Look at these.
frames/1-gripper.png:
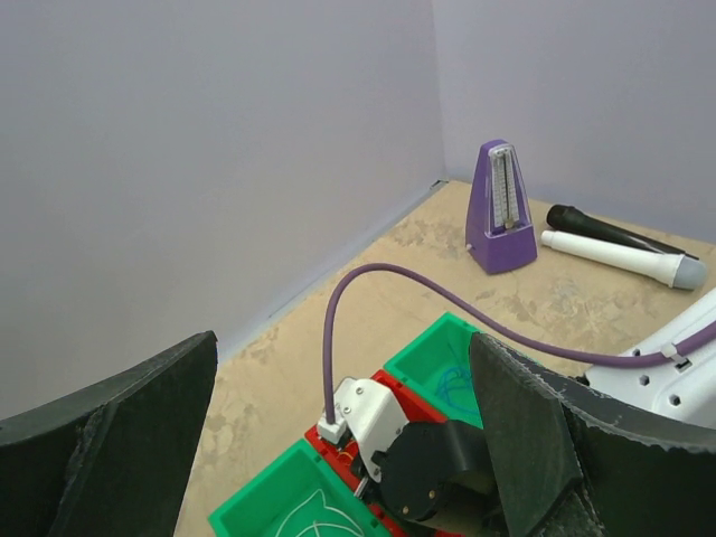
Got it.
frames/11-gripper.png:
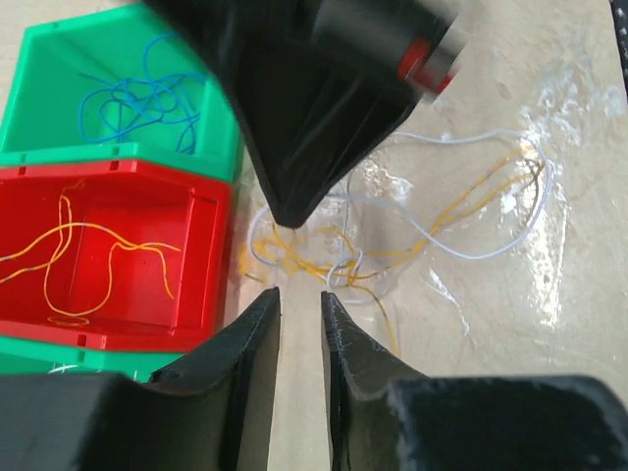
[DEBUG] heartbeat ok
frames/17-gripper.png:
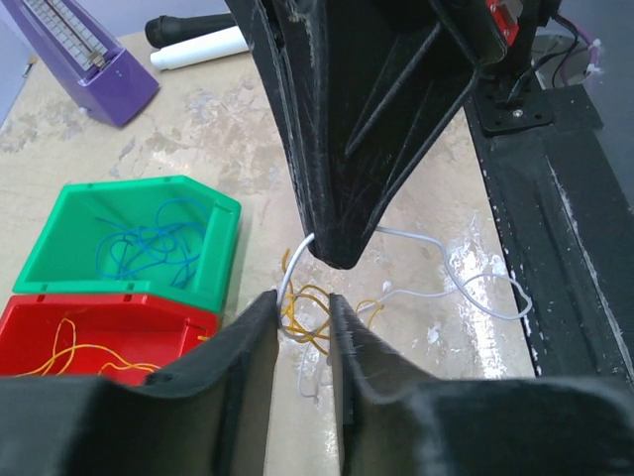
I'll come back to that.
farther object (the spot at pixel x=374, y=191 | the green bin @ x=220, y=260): green bin @ x=220, y=260
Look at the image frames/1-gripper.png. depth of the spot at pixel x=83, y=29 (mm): 461
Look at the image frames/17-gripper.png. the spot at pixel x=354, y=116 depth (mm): 116
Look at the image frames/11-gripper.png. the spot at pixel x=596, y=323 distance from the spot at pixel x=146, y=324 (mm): 307
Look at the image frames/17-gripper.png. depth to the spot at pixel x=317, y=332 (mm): 348
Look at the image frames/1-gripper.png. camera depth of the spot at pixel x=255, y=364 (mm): 677
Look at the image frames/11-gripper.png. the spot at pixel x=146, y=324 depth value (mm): 300
